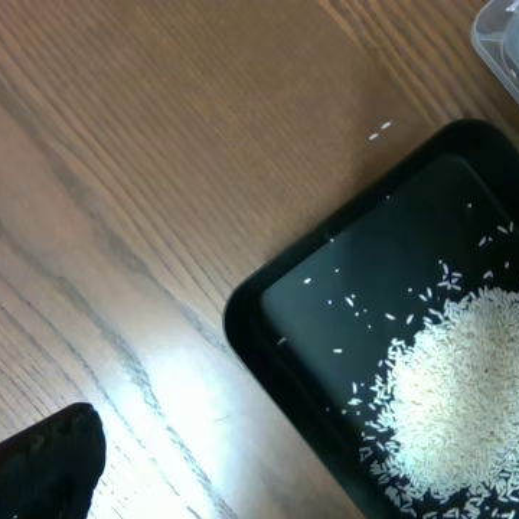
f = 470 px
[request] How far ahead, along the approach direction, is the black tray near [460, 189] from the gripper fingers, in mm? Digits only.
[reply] 208
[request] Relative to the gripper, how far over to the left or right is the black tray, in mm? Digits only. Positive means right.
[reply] +86
